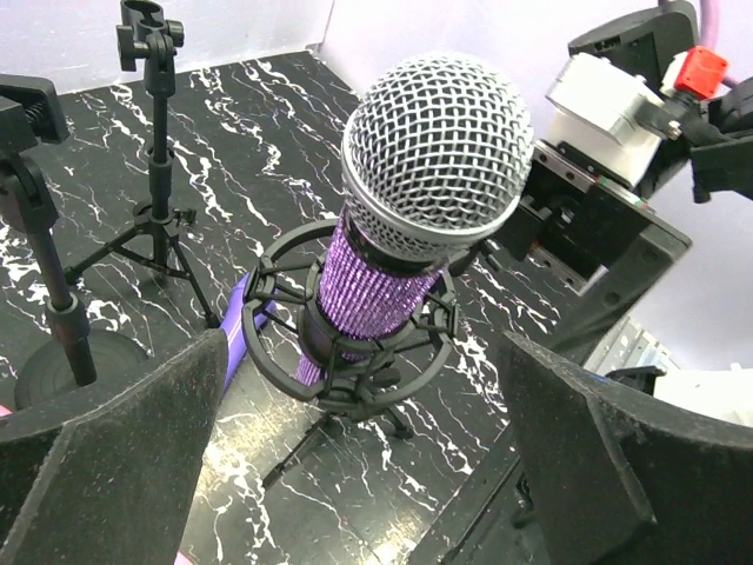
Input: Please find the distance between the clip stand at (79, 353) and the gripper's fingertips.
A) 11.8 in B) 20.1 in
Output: A)
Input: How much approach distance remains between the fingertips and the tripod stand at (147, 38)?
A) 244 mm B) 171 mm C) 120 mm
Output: A)
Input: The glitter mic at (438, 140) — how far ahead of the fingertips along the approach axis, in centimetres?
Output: 1.9 cm
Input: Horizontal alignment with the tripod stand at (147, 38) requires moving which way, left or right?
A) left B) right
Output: A)
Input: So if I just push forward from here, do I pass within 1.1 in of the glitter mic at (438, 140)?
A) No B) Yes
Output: A)
